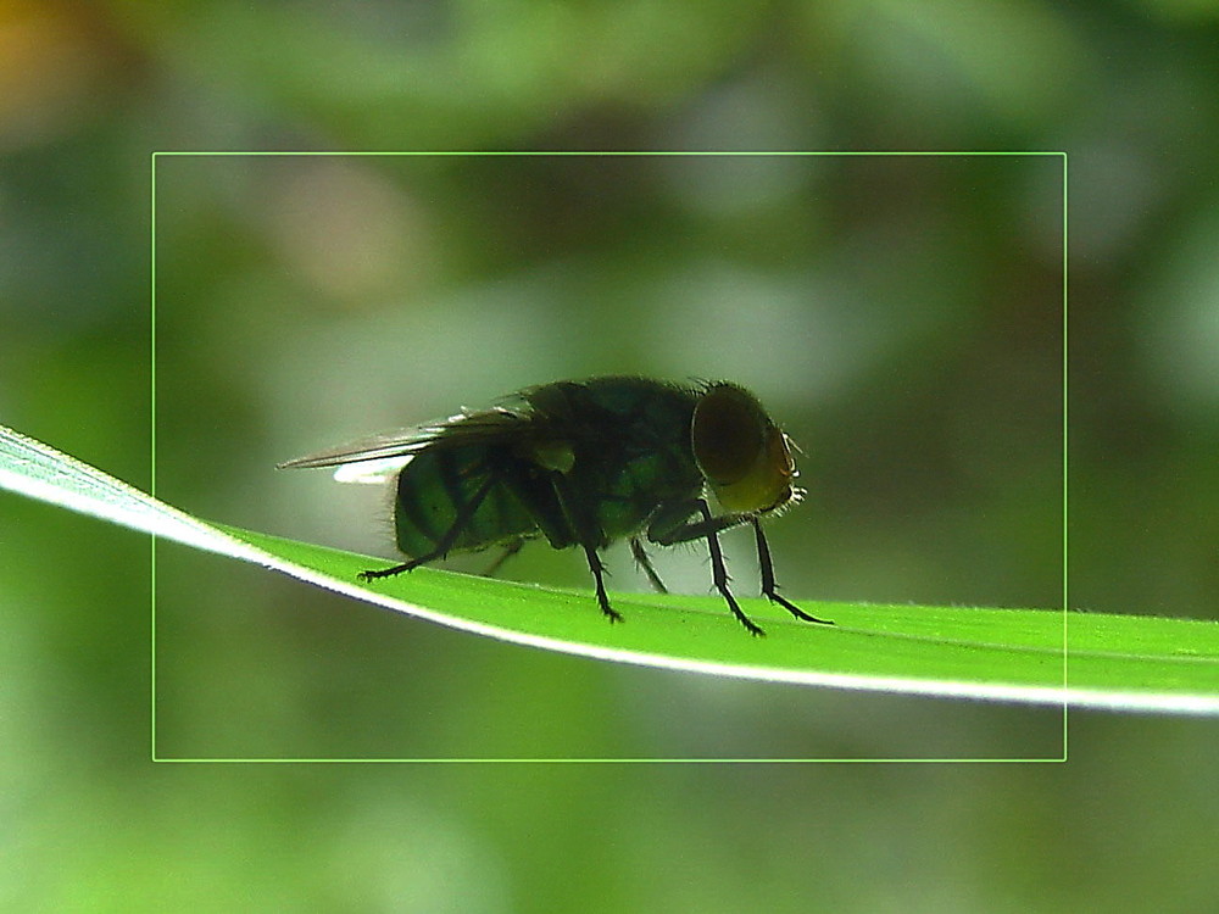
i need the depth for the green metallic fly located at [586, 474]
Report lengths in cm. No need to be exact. 3
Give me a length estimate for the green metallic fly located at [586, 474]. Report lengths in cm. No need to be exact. 1
